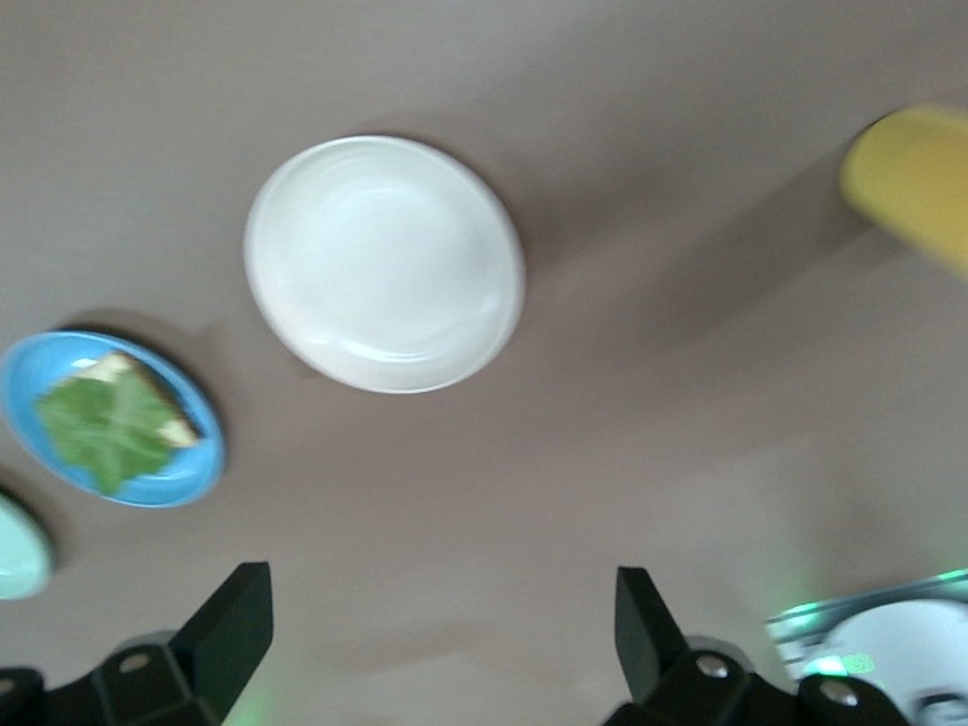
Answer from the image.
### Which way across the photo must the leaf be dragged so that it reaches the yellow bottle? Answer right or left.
Right

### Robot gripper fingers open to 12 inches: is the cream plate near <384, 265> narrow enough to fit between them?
Yes

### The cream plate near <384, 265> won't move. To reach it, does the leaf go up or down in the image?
Up

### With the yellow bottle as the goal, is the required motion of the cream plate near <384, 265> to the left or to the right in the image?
Right

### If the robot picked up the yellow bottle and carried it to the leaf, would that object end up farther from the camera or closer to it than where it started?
Farther

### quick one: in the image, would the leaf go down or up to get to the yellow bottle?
Up

